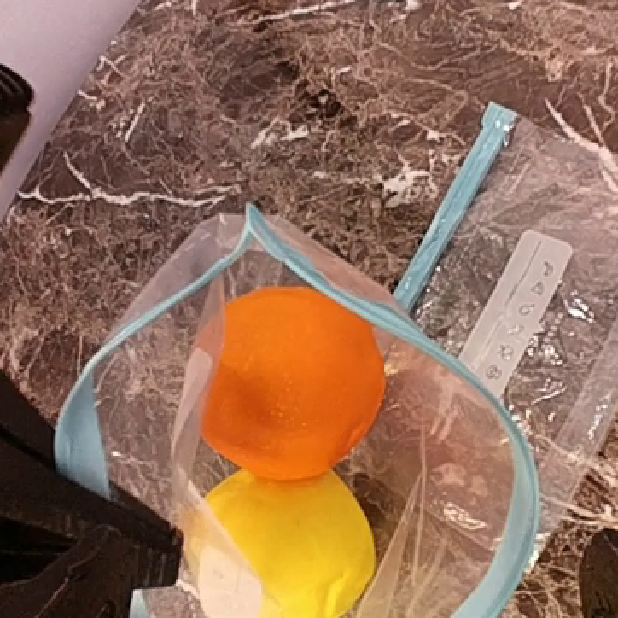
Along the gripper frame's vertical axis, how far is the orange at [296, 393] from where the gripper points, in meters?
Down: 0.031 meters.
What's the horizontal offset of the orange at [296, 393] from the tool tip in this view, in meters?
Left: 0.020 meters.
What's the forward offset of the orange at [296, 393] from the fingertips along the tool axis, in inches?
About 3.6 inches.
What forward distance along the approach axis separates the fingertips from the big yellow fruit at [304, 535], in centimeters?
About 8.4 centimeters.
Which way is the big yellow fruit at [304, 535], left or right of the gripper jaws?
Left.
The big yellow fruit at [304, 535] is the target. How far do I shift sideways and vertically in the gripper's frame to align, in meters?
Left: 0.020 meters, then down: 0.096 meters.
